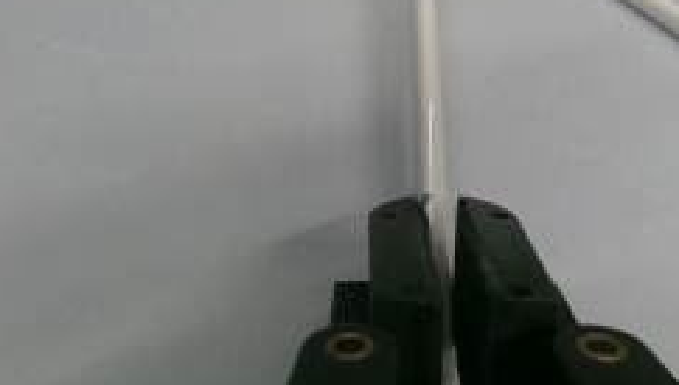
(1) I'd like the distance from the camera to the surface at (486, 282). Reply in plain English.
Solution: Estimated at 0.08 metres.
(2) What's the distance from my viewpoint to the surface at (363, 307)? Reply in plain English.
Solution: Its depth is about 0.09 metres.
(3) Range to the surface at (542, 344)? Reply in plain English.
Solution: 0.07 metres from the camera.
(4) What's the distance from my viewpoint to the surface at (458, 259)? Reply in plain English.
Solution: The depth is 0.10 metres.
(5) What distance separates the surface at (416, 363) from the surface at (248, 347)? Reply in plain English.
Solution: About 0.07 metres, straight-line.
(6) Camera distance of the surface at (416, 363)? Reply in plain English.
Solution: Its depth is about 0.08 metres.
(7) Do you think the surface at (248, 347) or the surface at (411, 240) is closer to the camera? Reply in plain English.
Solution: The nearer one is the surface at (411, 240).
